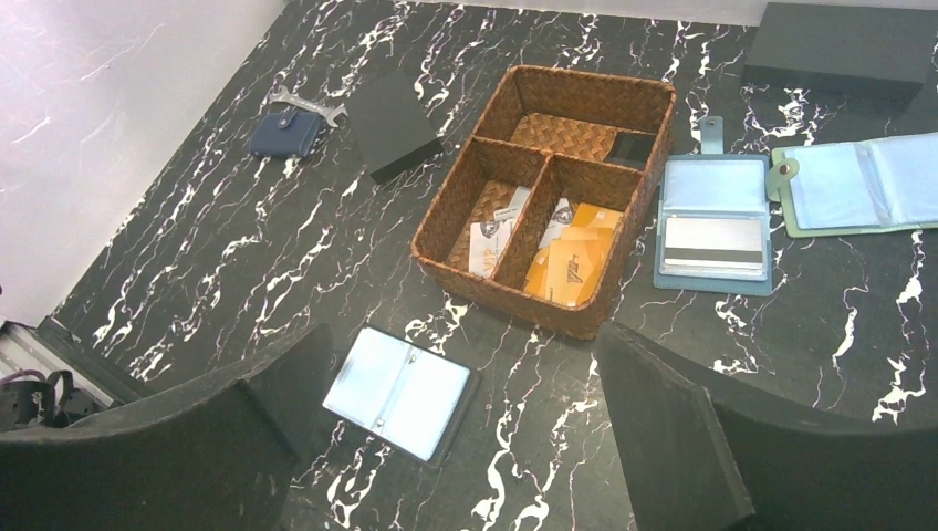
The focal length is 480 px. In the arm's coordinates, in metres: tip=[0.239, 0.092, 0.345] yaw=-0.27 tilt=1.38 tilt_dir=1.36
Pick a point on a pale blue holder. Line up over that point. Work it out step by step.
Pale blue holder: at (715, 179)
Where the gripper would land: (572, 459)
Gap right in the picture ≈ 0.179 m
Gap up in the picture ≈ 0.261 m
Picture right, in the arm's axes = (cos(yaw), sin(yaw)) = (cos(-0.27), sin(-0.27)) = (0.964, -0.267)
Picture up, in the arm's axes = (-sin(yaw), cos(yaw)) = (0.267, 0.964)
Move = gap right × picture right + gap up × picture up = 0.179 × (0.964, -0.267) + 0.261 × (0.267, 0.964) = (0.242, 0.204) m
Goal = tip + move = (0.239, 0.092) + (0.242, 0.204) = (0.481, 0.296) m
Distance to move = √(0.242² + 0.204²) = 0.317 m
Lined up already (within 0.02 m)? 0.317 ≥ 0.02, so no
